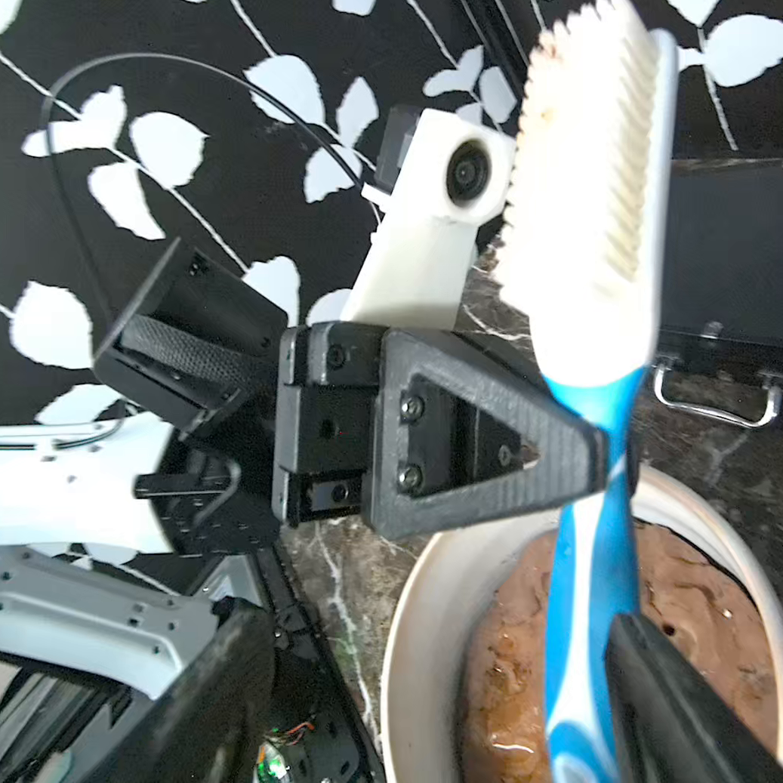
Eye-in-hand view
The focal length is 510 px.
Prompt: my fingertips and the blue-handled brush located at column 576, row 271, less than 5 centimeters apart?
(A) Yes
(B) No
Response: (B) No

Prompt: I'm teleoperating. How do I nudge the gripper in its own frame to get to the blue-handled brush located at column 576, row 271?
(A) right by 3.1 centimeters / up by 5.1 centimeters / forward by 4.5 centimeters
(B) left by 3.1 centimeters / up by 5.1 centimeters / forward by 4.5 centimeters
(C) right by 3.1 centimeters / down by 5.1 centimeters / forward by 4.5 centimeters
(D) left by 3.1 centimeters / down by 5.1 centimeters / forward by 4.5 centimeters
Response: (A) right by 3.1 centimeters / up by 5.1 centimeters / forward by 4.5 centimeters

